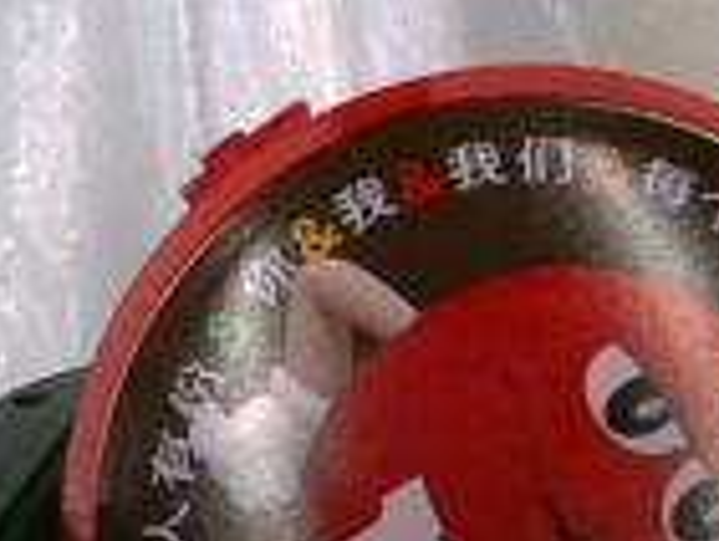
What depth does the camera see the spot at <685, 28> at, in cm? Reply in plain English.
Measured from the camera, the spot at <685, 28> is 15.5 cm away.
please estimate depth for the spot at <594, 267>
Measure in cm. Reply in plain English.
Relative to the camera, the spot at <594, 267> sits at a depth of 7.5 cm.
Which is more close to camera, the spot at <84, 349> or the spot at <660, 472>? Reply in plain English.
Of the spot at <84, 349> and the spot at <660, 472>, the shallower in depth is the spot at <660, 472>.
what depth is the spot at <232, 79> at
Measure in cm. Reply in plain English.
Along the camera's viewing axis, the spot at <232, 79> is 15.1 cm out.
